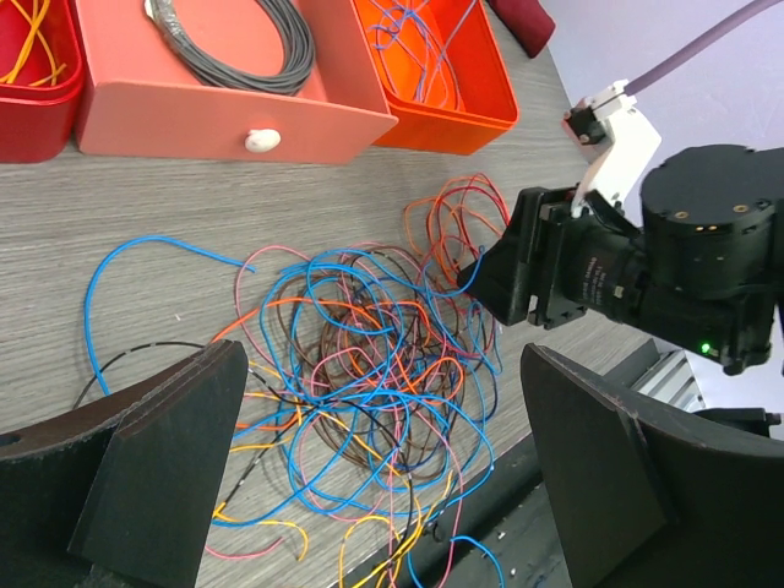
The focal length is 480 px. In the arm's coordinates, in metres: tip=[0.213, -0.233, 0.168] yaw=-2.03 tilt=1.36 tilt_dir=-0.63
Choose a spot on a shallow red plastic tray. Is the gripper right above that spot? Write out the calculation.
Shallow red plastic tray: at (37, 115)
Where the gripper would land: (206, 420)
Gap right in the image: about -0.109 m
Gap up in the image: about 0.111 m
Image right, in the arm's axes = (cos(yaw), sin(yaw)) = (cos(-2.03), sin(-2.03)) = (-0.443, -0.896)
Image up, in the arm's axes = (-sin(yaw), cos(yaw)) = (0.896, -0.443)
Move = gap right * image right + gap up * image up = -0.109 * (-0.443, -0.896) + 0.111 * (0.896, -0.443) = (0.148, 0.048) m
New position = tip + move = (0.213, -0.233) + (0.148, 0.048) = (0.361, -0.185) m
Length of the move = sqrt(0.148^2 + 0.048^2) = 0.156 m
Lined up (within 0.02 m)? 0.156 >= 0.02, so no
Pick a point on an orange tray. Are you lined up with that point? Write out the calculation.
Orange tray: at (458, 116)
Where the gripper would land: (206, 420)
Gap right in the image: about 0.146 m
Gap up in the image: about 0.253 m
Image right, in the arm's axes = (cos(yaw), sin(yaw)) = (cos(-2.03), sin(-2.03)) = (-0.443, -0.896)
Image up, in the arm's axes = (-sin(yaw), cos(yaw)) = (0.896, -0.443)
Move = gap right * image right + gap up * image up = 0.146 * (-0.443, -0.896) + 0.253 * (0.896, -0.443) = (0.162, -0.243) m
New position = tip + move = (0.213, -0.233) + (0.162, -0.243) = (0.375, -0.476) m
Length of the move = sqrt(0.162^2 + (-0.243)^2) = 0.292 m
Lined up (within 0.02 m)? 0.292 >= 0.02, so no
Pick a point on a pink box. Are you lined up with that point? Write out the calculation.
Pink box: at (145, 107)
Where the gripper would land: (206, 420)
Gap right in the image: about -0.071 m
Gap up in the image: about 0.134 m
Image right, in the arm's axes = (cos(yaw), sin(yaw)) = (cos(-2.03), sin(-2.03)) = (-0.443, -0.896)
Image up, in the arm's axes = (-sin(yaw), cos(yaw)) = (0.896, -0.443)
Move = gap right * image right + gap up * image up = -0.071 * (-0.443, -0.896) + 0.134 * (0.896, -0.443) = (0.152, 0.004) m
New position = tip + move = (0.213, -0.233) + (0.152, 0.004) = (0.365, -0.229) m
Length of the move = sqrt(0.152^2 + 0.004^2) = 0.152 m
Lined up (within 0.02 m)? 0.152 >= 0.02, so no
